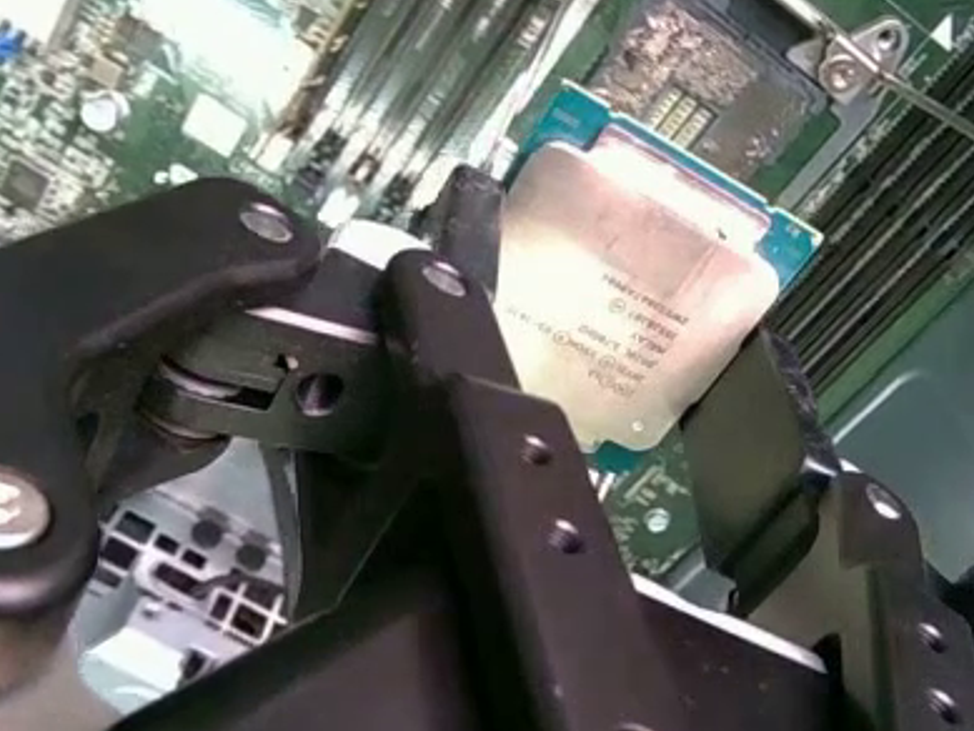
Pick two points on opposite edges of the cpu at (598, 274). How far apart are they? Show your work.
Actual size ≈ 4.3 cm
Edges: (501, 213), (732, 357)
Size in the image = √((732 − 501)² + (357 − 213)²) = 272 px
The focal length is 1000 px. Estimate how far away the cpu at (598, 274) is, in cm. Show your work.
Distance from the camera = focal length × actual size / size in the image = 1000 × 4.3 / 272 = 15.8 cm
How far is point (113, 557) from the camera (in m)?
0.316
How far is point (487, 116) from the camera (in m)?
0.249
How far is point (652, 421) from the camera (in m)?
0.164
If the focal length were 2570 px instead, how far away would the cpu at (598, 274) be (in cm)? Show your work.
Distance from the camera = focal length × actual size / size in the image = 2570 × 4.3 / 272 = 40.6 cm
